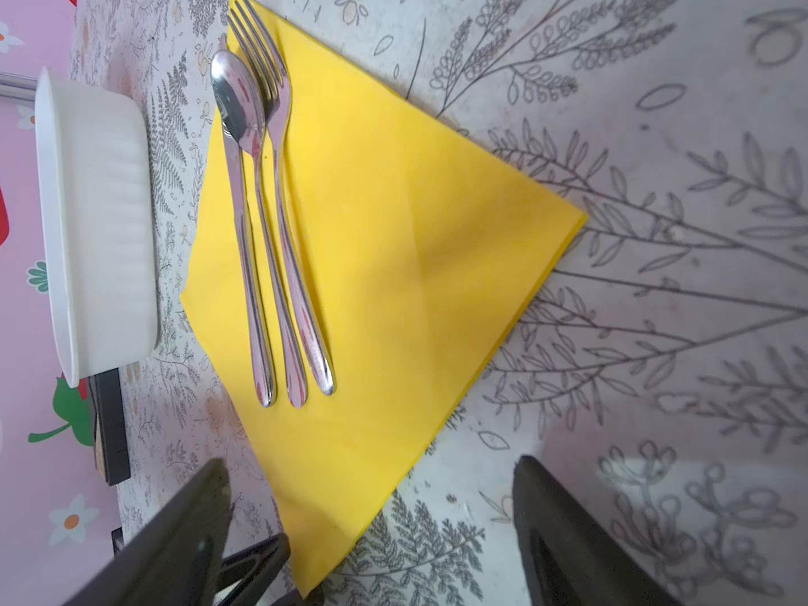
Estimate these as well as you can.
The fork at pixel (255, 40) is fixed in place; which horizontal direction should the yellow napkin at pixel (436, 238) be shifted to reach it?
left

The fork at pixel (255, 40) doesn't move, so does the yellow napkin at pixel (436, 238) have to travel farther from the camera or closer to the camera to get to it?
farther

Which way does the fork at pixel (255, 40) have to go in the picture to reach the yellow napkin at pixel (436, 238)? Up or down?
down

